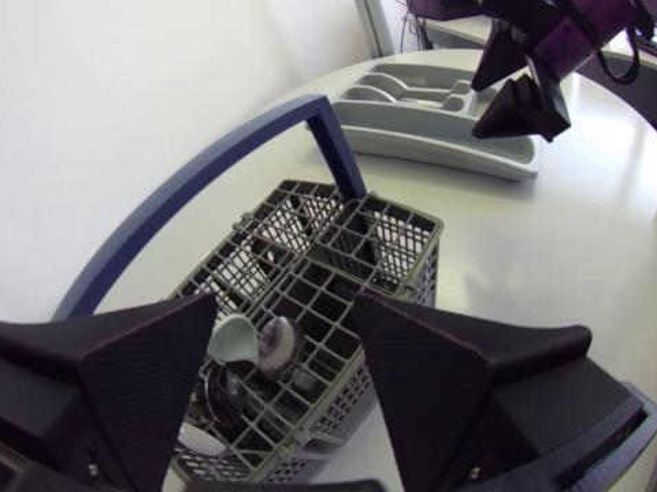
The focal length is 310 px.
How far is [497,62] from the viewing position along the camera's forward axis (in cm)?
23.6

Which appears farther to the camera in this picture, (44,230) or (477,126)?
(44,230)

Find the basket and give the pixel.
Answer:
[400,260]

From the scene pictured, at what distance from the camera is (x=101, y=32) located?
0.367 m

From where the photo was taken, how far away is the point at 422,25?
3.428 feet

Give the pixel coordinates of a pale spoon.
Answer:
(234,338)

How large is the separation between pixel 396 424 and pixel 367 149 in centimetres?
42.3

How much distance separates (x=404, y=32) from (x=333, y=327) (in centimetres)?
144.0

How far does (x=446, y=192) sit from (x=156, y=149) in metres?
0.564

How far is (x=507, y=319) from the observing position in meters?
0.250

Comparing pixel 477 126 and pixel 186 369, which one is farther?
pixel 477 126

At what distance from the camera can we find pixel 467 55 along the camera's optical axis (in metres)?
0.658

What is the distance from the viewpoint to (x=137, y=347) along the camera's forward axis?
5.7cm

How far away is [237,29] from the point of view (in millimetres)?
625

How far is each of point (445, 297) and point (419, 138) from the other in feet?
0.684

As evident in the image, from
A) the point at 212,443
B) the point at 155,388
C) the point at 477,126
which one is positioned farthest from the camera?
the point at 477,126

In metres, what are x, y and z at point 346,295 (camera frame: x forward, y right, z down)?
(0.183, 0.011, 0.030)

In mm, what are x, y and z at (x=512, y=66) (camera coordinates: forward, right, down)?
(233, 193, -171)

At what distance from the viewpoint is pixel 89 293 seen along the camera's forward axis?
0.091m
